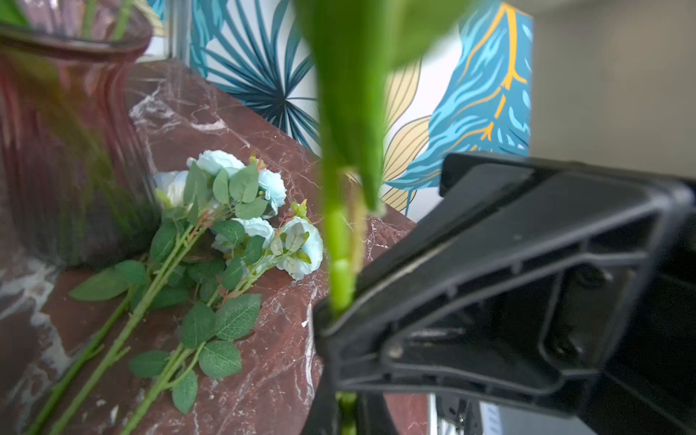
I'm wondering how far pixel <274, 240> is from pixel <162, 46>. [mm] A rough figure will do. 558
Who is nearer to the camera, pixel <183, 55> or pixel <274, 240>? pixel <274, 240>
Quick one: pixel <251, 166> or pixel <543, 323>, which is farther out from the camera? pixel <251, 166>
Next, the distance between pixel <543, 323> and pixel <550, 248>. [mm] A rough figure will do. 28
